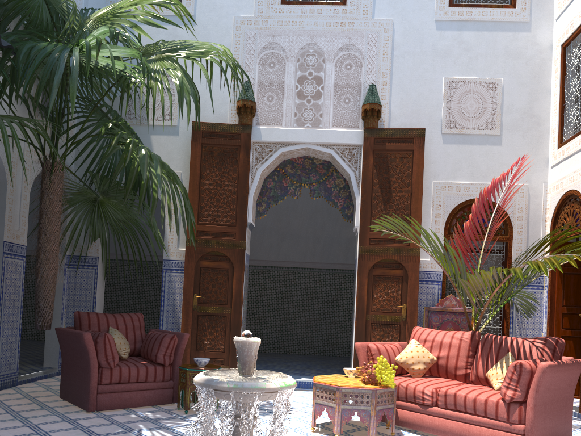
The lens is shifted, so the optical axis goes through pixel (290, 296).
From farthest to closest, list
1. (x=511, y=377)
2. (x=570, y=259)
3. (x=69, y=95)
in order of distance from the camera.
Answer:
(x=69, y=95)
(x=511, y=377)
(x=570, y=259)

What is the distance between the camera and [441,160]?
479 centimetres

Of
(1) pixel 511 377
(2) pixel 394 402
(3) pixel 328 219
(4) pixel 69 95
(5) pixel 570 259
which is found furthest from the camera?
(3) pixel 328 219

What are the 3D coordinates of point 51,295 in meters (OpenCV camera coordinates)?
(-1.79, -0.01, 3.72)

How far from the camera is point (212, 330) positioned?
188 inches

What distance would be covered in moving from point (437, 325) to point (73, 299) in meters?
3.54

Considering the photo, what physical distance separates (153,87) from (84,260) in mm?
2130

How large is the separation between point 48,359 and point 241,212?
7.78 feet

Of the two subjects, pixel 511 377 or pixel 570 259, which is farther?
pixel 511 377

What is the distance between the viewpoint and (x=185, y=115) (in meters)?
4.93

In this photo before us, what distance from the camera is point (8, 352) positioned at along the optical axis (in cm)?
404

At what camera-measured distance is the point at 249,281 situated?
25.0 feet

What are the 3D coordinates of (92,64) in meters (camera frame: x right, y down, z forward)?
(-1.33, -1.56, 3.35)

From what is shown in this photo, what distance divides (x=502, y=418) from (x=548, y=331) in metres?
2.15

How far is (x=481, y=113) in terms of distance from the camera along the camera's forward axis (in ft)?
15.7

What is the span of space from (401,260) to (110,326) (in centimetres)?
263

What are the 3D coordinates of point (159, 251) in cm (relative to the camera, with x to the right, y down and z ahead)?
(-204, -70, 771)

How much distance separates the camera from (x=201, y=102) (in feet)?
16.1

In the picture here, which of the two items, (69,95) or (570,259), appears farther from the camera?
(69,95)

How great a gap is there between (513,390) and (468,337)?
2.48 feet

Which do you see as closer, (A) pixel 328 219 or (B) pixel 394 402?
(B) pixel 394 402

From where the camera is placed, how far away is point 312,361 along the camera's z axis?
6.64 m

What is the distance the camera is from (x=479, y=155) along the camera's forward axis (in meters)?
4.77
